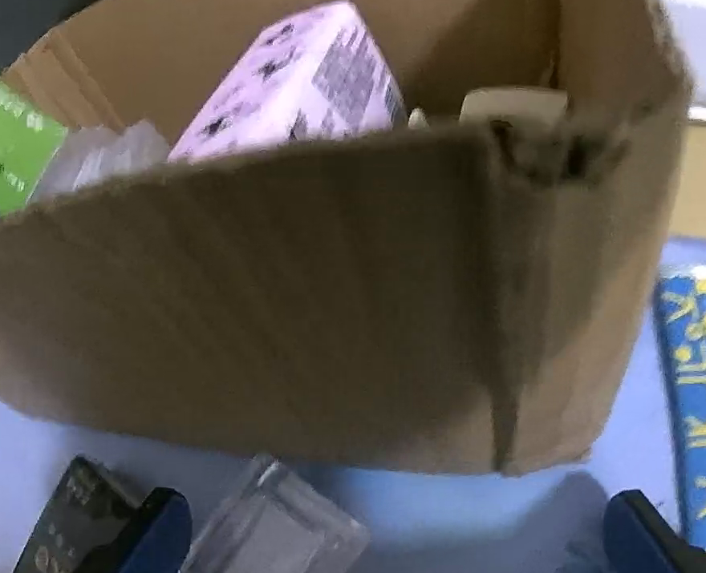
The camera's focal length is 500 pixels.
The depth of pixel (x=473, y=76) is 18 cm.
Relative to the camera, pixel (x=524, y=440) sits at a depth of 8 cm.
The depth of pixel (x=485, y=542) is 11 cm.
